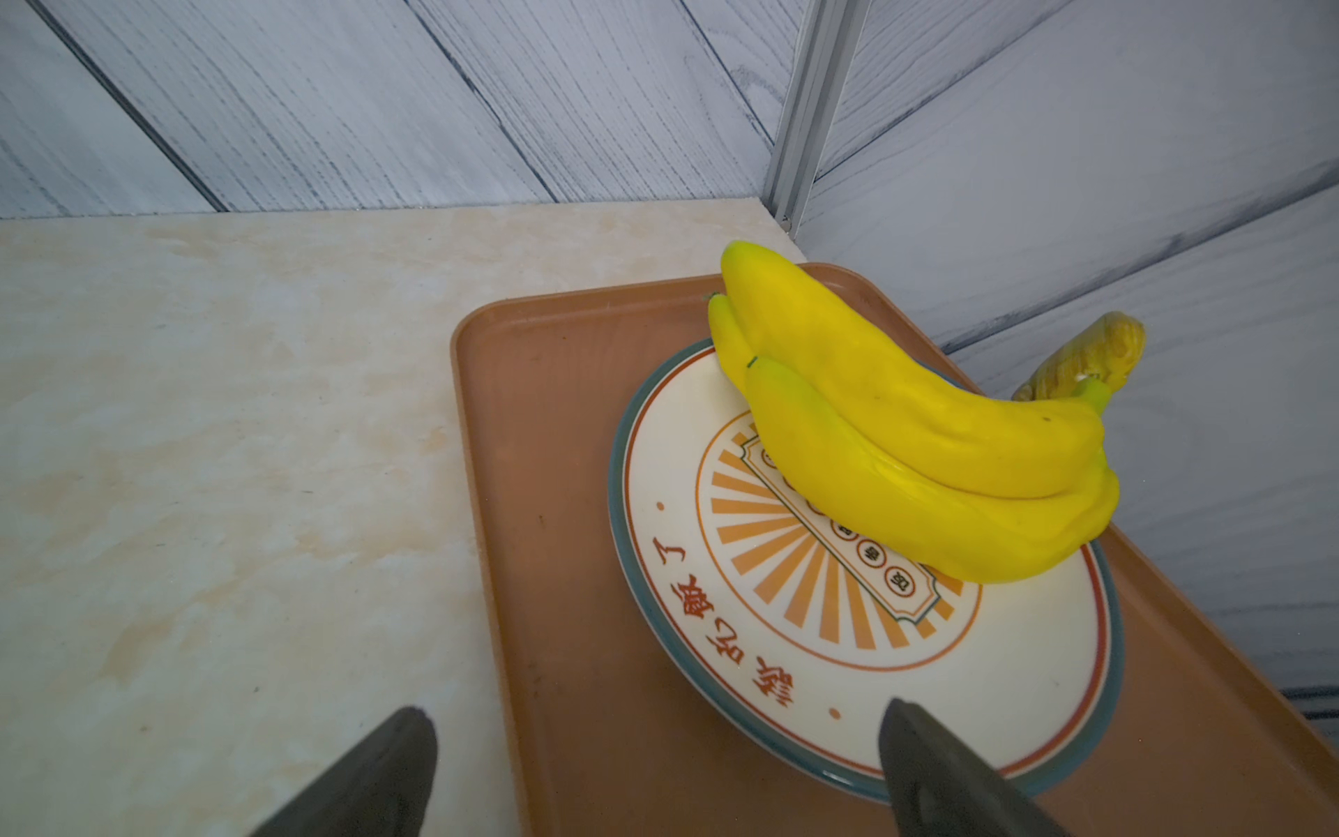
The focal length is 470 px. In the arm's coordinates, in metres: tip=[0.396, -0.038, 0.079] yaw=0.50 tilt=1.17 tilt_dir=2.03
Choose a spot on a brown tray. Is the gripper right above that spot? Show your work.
Brown tray: at (630, 759)
Where the gripper would land: (643, 757)
Gap right in the picture: about -0.005 m
Gap up in the picture: about -0.001 m
Picture right, in the arm's axes = (cos(yaw), sin(yaw)) = (cos(0.50), sin(0.50)) = (0.878, 0.479)
Picture up, in the arm's axes = (-sin(yaw), cos(yaw)) = (-0.479, 0.878)
Move = gap right * picture right + gap up * picture up = -0.005 * (0.878, 0.479) + (-0.001) * (-0.479, 0.878) = (-0.004, -0.003) m
Target = tip + move = (0.396, -0.038) + (-0.004, -0.003) = (0.392, -0.041) m
Length of the move = sqrt((-0.004)^2 + (-0.003)^2) = 0.005 m
Lined up (within 0.02 m)? 0.005 < 0.02, so yes
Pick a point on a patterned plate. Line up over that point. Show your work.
Patterned plate: at (802, 623)
Where the gripper would land: (643, 757)
Gap right in the picture: about 0.054 m
Gap up in the picture: about 0.038 m
Picture right, in the arm's axes = (cos(yaw), sin(yaw)) = (cos(0.50), sin(0.50)) = (0.878, 0.479)
Picture up, in the arm's axes = (-sin(yaw), cos(yaw)) = (-0.479, 0.878)
Move = gap right * picture right + gap up * picture up = 0.054 * (0.878, 0.479) + 0.038 * (-0.479, 0.878) = (0.029, 0.059) m
Target = tip + move = (0.396, -0.038) + (0.029, 0.059) = (0.425, 0.021) m
Length of the move = sqrt(0.029^2 + 0.059^2) = 0.066 m
Lined up before the move (within 0.02 m)? 0.066 >= 0.02, so no
